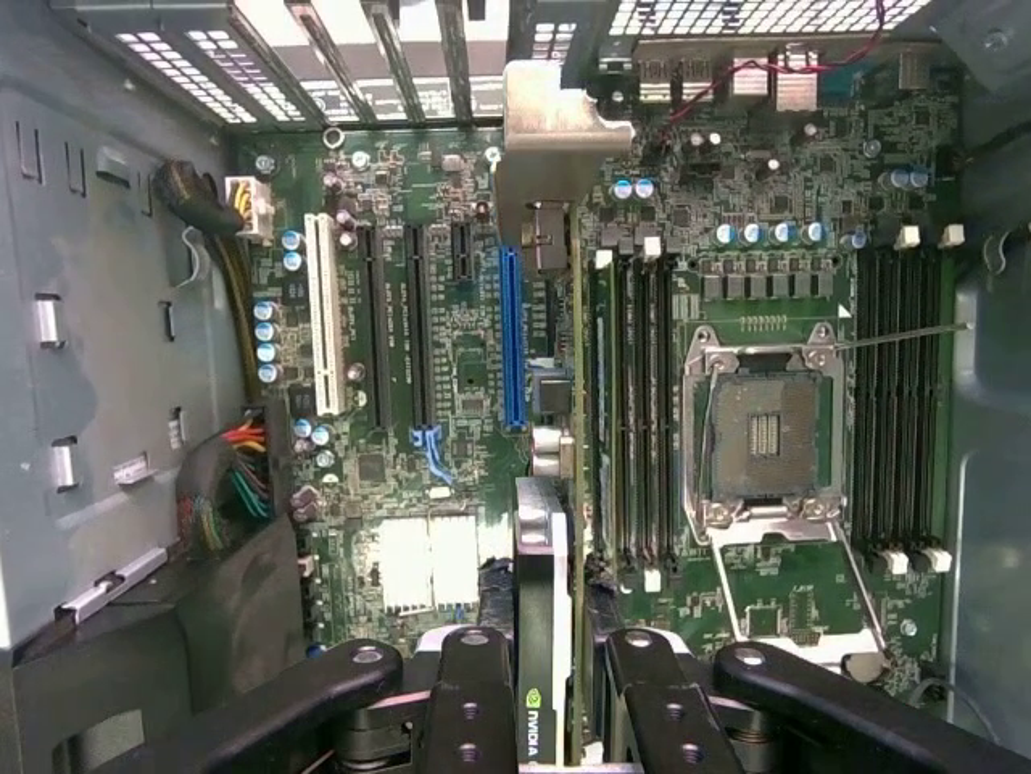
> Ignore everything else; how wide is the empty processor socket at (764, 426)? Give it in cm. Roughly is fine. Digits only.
5
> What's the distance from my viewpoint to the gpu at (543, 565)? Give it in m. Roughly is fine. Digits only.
0.13
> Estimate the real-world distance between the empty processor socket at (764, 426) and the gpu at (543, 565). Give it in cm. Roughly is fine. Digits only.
20
